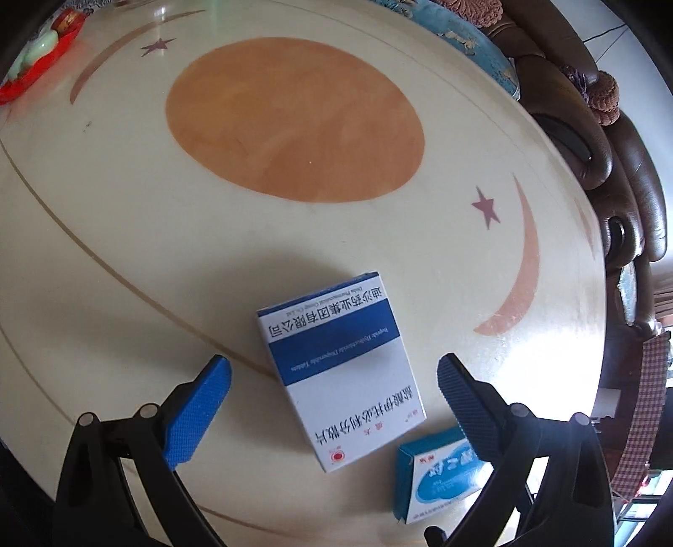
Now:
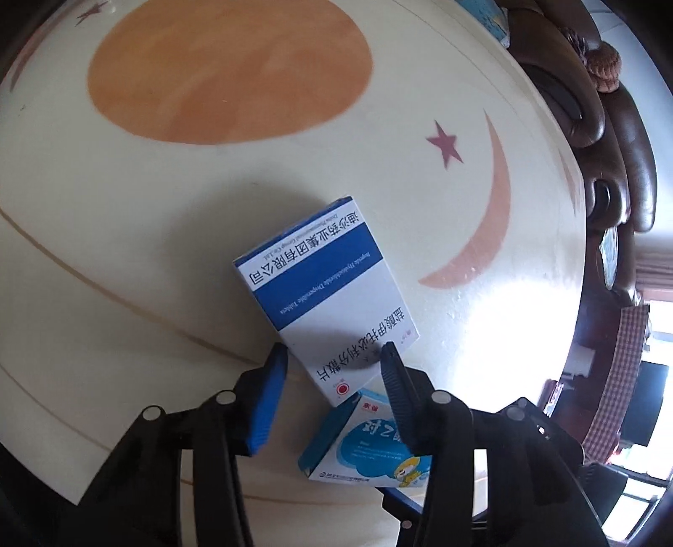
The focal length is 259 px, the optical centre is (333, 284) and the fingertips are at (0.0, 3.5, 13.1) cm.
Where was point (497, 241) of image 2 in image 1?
[530, 290]
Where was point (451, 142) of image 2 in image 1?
[490, 204]
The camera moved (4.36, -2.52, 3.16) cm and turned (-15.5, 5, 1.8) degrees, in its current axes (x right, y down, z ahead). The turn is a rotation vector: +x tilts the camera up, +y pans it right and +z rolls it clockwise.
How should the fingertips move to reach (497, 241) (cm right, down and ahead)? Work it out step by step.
In image 1: (530, 290)
Lens distortion: too large to triangulate
Depth by eye ≈ 18.4 cm
Right of the camera ≈ 13.8 cm
Down from the camera ≈ -3.6 cm
From the fingertips = (right, down, depth) − fingertips = (13.8, -3.6, 18.4) − (0.0, 3.5, 13.1) = (13.8, -7.1, 5.3) cm
Is that point where the fingertips would close? no
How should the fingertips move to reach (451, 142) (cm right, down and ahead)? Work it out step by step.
In image 1: (490, 204)
Lens distortion: too large to triangulate
Depth by eye ≈ 15.8 cm
Right of the camera ≈ 8.8 cm
Down from the camera ≈ -10.7 cm
From the fingertips = (right, down, depth) − fingertips = (8.8, -10.7, 15.8) − (0.0, 3.5, 13.1) = (8.8, -14.2, 2.7) cm
Is that point where the fingertips would close? no
